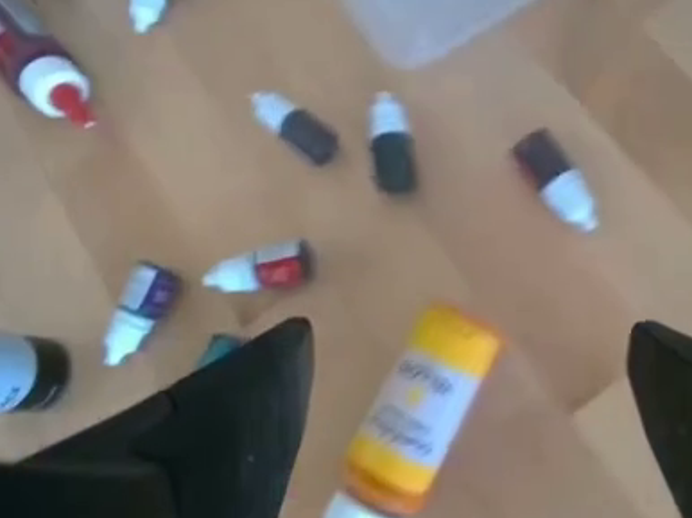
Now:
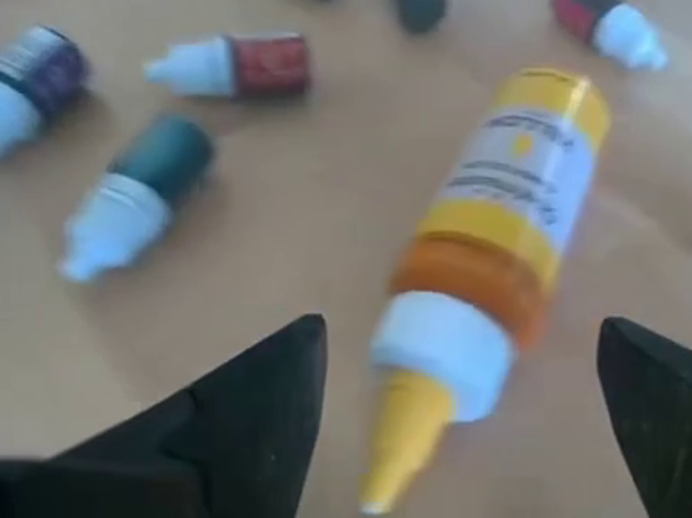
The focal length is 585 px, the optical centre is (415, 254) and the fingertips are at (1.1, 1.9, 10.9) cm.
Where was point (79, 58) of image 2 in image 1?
[173, 277]
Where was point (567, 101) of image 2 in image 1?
[455, 351]
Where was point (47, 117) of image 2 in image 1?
[157, 318]
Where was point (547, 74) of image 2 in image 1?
[447, 320]
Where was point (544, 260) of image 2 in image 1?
[417, 480]
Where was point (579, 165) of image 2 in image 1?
[460, 397]
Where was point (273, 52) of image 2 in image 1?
[281, 268]
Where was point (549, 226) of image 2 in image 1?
[424, 457]
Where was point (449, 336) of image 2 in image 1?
out of view
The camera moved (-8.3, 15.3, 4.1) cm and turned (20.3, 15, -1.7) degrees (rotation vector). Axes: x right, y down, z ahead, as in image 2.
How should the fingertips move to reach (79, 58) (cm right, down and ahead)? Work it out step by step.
In image 1: (173, 277)
Lens distortion: small
With the camera's turn undone = (173, 277) rotated by (-20.3, -15, 1.7) degrees = (-73, 510)
Disparity in y = 510 - 58 = 452 px
Pixels from centre = 510 - 254 = 256 px
Depth = (focal length * move down - pixels from centre * move ahead) / disparity = (585 * 15.3 - 256 * 4.1) / 452 = (8950.5 - 1049.6) / 452 = 7900.9 / 452 = 17.5 cm
Right of the camera ≈ -10.2 cm
Down from the camera ≈ -6.0 cm
From the fingertips = (right, down, depth) - fingertips = (-10.2, -6.0, 17.5) - (1.1, 1.9, 10.9) = (-11.3, -7.9, 6.6) cm
Is that point where the fingertips would close? no
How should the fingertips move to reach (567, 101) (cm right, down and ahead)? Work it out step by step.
In image 1: (455, 351)
Lens distortion: small
With the camera's turn undone = (455, 351) rotated by (-20.3, -15, 1.7) degrees = (287, 592)
Disparity in y = 592 - 101 = 491 px
Pixels from centre = 592 - 254 = 338 px
Depth = (focal length * move down - pixels from centre * move ahead) / disparity = (585 * 15.3 - 338 * 4.1) / 491 = (8950.5 - 1385.8) / 491 = 7564.7 / 491 = 15.4 cm
Right of the camera = (x - centre x) * depth / focal length = (567 - 415) * 15.4 / 585 = 4.0 cm
Down from the camera = (y - centre y) * depth / focal length = (101 - 254) * 15.4 / 585 = -4.0 cm
From the fingertips = (right, down, depth) - fingertips = (4.0, -4.0, 15.4) - (1.1, 1.9, 10.9) = (2.9, -5.9, 4.5) cm
Is that point where the fingertips would close? no
